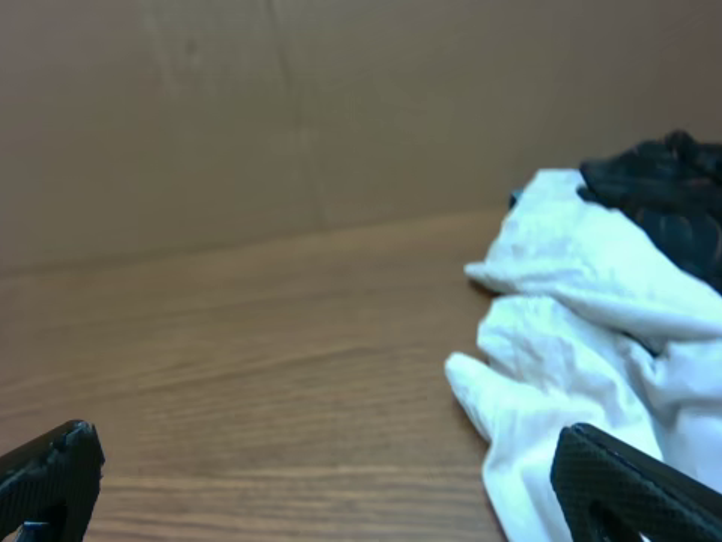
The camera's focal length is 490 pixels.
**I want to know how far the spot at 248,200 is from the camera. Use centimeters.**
62.2 centimeters

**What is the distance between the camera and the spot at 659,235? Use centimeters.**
39.3 centimeters

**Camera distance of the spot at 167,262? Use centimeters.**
63.7 centimeters

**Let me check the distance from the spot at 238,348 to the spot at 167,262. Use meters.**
0.262 meters

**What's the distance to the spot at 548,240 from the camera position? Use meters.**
0.423 meters

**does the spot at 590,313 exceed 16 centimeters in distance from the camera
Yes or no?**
Yes

